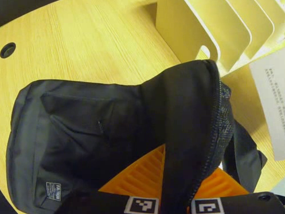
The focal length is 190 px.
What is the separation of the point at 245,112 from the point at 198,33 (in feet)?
0.75

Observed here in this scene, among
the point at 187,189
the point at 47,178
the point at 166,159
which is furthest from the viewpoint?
the point at 47,178

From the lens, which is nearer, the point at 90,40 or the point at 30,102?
the point at 30,102

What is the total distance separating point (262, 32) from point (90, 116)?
0.39 meters

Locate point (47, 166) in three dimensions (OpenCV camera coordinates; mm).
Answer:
(-156, 114, 257)

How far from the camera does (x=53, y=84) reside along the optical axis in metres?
0.29

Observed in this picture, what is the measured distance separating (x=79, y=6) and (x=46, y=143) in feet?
1.43

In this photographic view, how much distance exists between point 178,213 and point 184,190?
1.7cm

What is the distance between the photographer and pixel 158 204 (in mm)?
75

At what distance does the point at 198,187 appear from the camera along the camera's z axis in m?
0.09

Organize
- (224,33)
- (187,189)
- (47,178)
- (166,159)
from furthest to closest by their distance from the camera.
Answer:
1. (224,33)
2. (47,178)
3. (166,159)
4. (187,189)

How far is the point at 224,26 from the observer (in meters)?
0.30

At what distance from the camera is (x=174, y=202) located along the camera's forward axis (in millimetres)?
82

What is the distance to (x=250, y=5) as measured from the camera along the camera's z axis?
0.921ft

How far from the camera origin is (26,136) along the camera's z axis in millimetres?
258

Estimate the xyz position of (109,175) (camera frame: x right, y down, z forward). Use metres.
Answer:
(-0.056, 0.127, 0.279)

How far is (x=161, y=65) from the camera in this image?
39.3cm

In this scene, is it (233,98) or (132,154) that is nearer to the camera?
(132,154)

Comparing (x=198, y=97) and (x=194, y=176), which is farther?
(x=198, y=97)

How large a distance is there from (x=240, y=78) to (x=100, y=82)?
323mm

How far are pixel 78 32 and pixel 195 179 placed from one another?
1.506 ft

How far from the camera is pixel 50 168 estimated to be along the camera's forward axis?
25.7 centimetres

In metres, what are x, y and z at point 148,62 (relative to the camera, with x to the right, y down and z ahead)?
(0.011, -0.112, 0.395)
